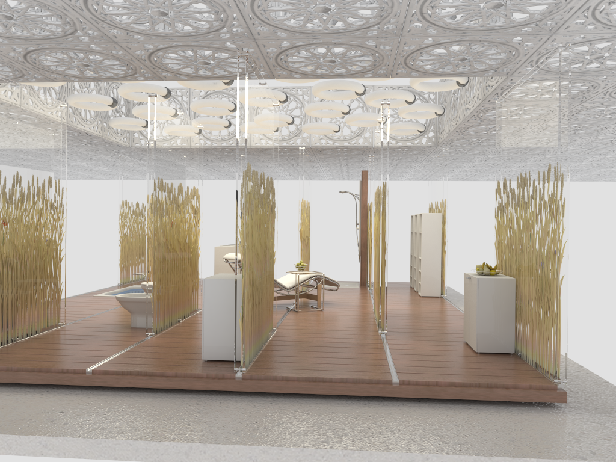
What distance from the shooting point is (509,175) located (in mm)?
5321

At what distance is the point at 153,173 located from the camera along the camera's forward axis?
5821 millimetres

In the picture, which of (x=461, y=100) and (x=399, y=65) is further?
(x=461, y=100)

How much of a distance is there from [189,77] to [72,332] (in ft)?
10.1

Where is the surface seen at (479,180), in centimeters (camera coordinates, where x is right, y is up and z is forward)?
(549, 163, 1710)

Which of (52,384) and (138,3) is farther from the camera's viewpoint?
(52,384)

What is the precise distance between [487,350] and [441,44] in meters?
2.85

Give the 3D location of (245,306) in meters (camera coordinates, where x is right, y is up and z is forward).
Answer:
(-0.51, -0.61, 4.31)

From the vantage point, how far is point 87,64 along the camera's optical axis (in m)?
5.32

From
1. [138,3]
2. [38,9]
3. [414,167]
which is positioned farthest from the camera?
[414,167]

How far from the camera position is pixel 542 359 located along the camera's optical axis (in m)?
4.36

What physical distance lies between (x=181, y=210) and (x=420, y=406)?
385cm

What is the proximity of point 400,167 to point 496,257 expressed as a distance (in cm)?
832

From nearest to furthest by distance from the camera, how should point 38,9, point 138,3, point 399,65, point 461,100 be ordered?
point 138,3 → point 399,65 → point 38,9 → point 461,100

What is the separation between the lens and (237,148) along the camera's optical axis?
431 centimetres

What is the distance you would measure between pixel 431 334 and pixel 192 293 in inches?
123

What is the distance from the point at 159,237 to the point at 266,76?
2092mm

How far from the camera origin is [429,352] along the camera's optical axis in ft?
16.9

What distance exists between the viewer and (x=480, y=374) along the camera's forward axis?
4.37 m

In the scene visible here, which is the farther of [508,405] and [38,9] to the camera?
[38,9]

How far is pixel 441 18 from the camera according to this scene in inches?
160

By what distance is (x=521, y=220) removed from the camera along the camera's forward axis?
16.2ft

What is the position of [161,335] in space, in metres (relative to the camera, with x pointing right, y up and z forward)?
(-1.59, -1.14, 5.77)
